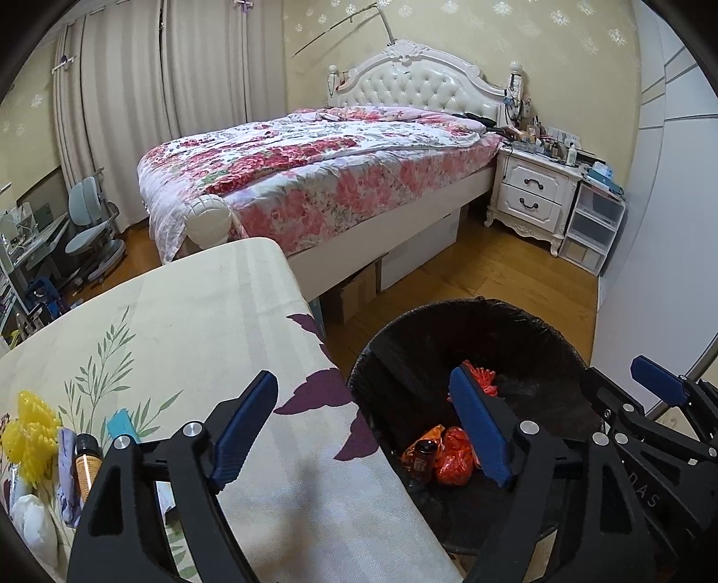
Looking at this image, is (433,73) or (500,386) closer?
(500,386)

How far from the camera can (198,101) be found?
1.759 m

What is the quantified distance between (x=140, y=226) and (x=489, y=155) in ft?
9.763

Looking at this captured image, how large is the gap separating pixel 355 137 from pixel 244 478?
2.941 feet

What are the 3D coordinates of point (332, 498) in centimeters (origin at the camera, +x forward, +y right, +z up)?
(11.1, -1.4, -9.8)

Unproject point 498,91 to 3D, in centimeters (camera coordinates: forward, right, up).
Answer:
(131.1, 95.8, 146.1)

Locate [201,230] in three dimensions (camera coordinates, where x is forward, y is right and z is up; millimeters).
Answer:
(420, -283, 126)

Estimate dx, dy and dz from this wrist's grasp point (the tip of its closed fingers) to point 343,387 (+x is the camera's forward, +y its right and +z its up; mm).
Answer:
(34, -10, -18)

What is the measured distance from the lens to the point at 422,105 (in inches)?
68.22

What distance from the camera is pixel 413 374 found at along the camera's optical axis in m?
0.286

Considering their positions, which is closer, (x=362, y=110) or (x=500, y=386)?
(x=500, y=386)

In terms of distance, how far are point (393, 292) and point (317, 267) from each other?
50.3cm

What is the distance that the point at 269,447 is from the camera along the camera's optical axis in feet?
0.424

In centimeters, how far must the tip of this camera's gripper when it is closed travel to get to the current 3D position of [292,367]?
6.0

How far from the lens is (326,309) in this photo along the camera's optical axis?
1022 millimetres

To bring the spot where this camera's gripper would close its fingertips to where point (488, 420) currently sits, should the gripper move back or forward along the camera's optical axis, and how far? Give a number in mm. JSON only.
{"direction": "back", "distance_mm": 53}

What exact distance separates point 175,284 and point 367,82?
8.507 feet

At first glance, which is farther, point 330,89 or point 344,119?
point 330,89

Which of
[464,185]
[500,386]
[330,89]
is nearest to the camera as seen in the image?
[500,386]

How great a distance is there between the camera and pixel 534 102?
4.050 feet

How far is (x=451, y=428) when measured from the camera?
0.283 m

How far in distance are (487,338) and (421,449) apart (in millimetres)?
160

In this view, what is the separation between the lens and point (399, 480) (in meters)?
0.122

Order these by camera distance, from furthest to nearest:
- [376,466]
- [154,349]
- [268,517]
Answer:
1. [154,349]
2. [376,466]
3. [268,517]

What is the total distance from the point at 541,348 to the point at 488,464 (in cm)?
27.3

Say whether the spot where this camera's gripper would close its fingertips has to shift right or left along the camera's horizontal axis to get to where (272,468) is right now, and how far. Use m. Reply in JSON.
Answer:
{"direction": "left", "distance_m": 0.046}

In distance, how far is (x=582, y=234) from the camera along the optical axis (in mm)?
1227
